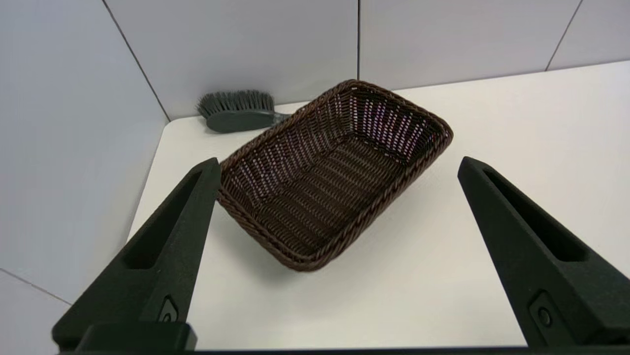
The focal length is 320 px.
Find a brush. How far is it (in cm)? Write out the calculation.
Pixel: (240, 111)
Opposite edges: (200, 114), (274, 107)
Size in pixels = √((274 − 200)² + (114 − 107)²) = 74 px
Physical size ≈ 15.0 cm
Distance from the camera = focal length × physical size ÷ size in pixels = 320 × 15.0 ÷ 74 = 64.9 cm
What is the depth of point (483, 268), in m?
0.399
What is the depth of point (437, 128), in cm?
43.1
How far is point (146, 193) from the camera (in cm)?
54.4
